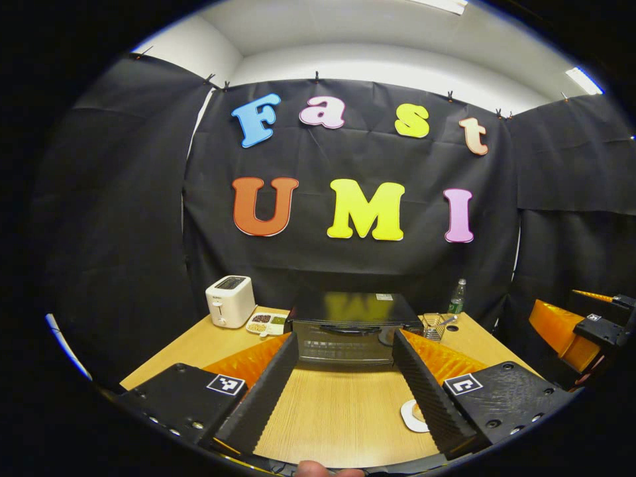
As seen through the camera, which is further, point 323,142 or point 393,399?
point 323,142

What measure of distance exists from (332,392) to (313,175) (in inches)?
33.69

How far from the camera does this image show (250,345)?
527mm

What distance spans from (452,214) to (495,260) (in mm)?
343

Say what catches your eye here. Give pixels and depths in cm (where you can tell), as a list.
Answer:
- desk (338, 411)
- white toaster (230, 301): 60.3 cm
- closed electric oven (345, 334): 39.1 cm

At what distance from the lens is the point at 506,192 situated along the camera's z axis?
2.320 ft

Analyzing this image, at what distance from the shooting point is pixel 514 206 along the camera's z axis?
70.0 cm

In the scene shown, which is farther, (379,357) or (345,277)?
(345,277)

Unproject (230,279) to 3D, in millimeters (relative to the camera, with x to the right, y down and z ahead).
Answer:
(-326, 164, 718)

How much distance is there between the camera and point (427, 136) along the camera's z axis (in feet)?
2.663

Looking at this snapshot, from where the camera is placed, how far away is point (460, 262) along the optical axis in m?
0.819

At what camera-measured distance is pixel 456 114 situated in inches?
30.82

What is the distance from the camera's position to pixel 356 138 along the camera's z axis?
2.754 feet

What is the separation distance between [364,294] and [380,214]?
0.446 meters

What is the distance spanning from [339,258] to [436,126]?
888 millimetres

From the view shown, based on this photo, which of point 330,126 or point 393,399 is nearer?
point 393,399

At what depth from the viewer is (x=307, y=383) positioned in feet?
1.256

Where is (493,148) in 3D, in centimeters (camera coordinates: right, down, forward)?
(88.0, -55.9, 71.9)
